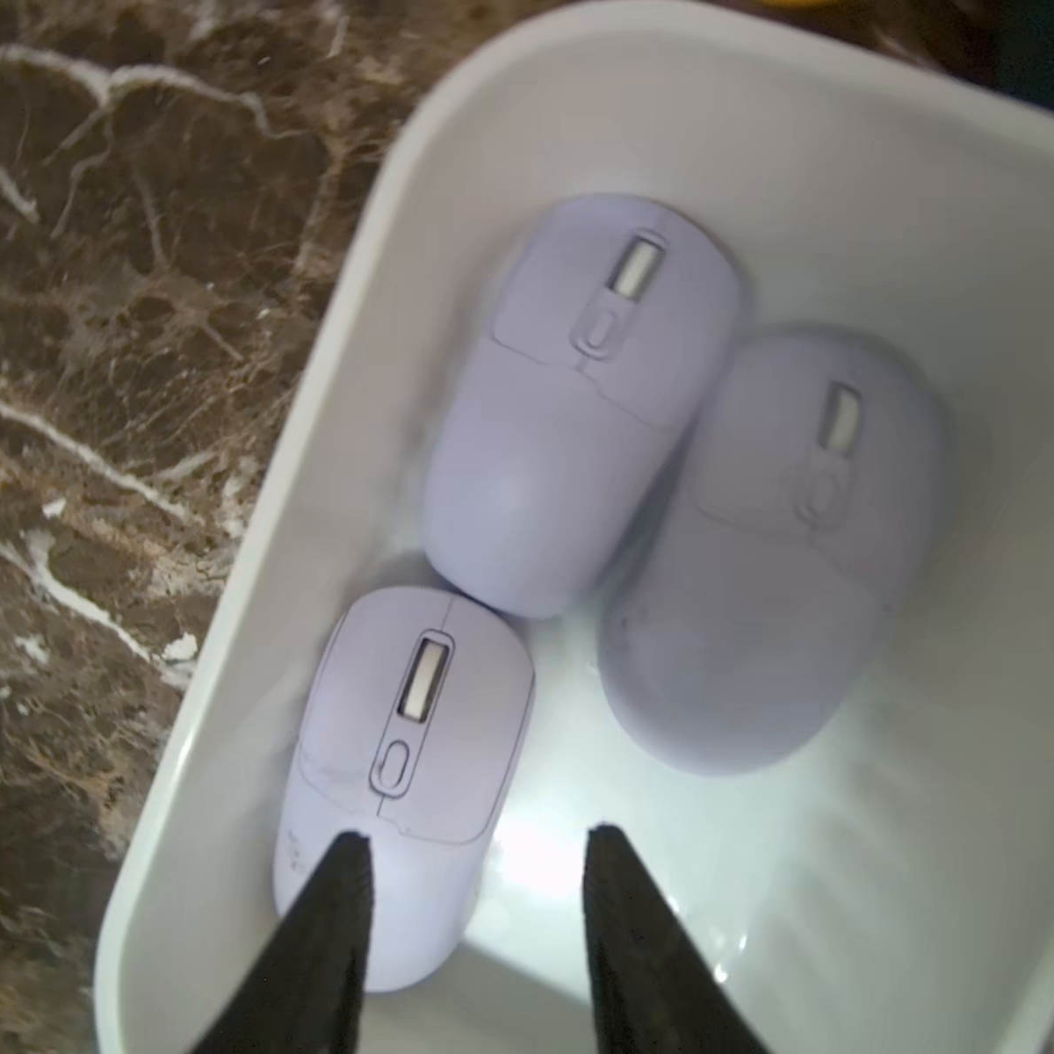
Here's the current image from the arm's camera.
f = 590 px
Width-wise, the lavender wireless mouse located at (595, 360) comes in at 5 centimeters.
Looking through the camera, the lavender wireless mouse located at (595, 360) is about 14 centimeters away.
